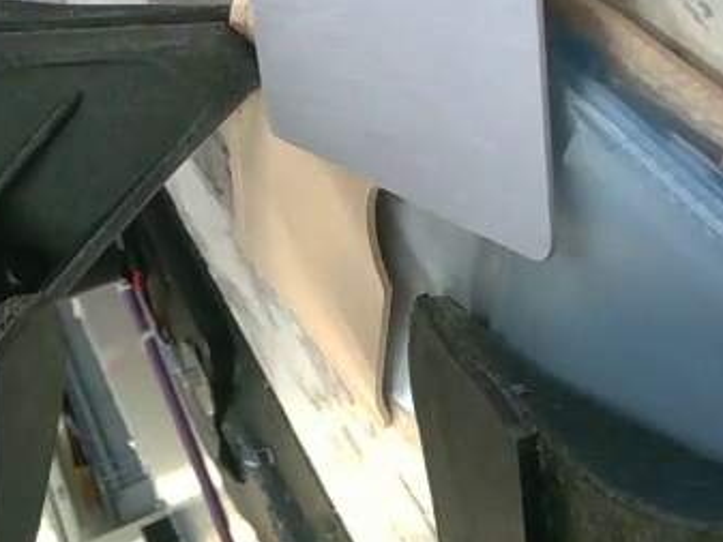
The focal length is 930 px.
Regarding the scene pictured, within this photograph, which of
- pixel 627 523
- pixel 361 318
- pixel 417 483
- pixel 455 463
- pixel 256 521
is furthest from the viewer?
pixel 256 521

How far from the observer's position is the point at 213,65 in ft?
0.538

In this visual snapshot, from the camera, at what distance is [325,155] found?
0.480ft

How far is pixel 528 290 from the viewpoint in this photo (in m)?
0.121

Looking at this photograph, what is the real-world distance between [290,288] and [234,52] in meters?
0.054

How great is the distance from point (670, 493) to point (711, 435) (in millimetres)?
29

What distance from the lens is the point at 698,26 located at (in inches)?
3.31

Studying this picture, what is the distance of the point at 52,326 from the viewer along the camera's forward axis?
139 millimetres

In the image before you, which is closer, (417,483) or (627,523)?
(627,523)

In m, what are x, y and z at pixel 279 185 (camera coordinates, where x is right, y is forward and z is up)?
(-0.016, 0.179, 0.017)

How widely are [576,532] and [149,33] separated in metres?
0.123

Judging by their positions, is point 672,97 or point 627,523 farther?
point 672,97

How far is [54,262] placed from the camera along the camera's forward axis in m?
0.183

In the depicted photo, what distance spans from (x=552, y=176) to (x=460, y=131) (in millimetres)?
14

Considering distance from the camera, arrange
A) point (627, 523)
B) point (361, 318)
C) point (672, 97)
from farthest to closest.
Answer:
1. point (361, 318)
2. point (672, 97)
3. point (627, 523)

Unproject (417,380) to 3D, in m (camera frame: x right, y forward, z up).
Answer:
(0.008, 0.146, -0.016)

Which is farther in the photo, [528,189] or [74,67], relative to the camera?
[74,67]

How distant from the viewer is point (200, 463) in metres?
0.455

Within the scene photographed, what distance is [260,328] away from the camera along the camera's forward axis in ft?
0.889

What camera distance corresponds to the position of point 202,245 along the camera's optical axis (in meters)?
0.304

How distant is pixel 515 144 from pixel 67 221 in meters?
0.110

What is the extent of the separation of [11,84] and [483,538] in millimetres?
122

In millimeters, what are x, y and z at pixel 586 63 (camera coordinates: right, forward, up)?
(23, 96, 21)
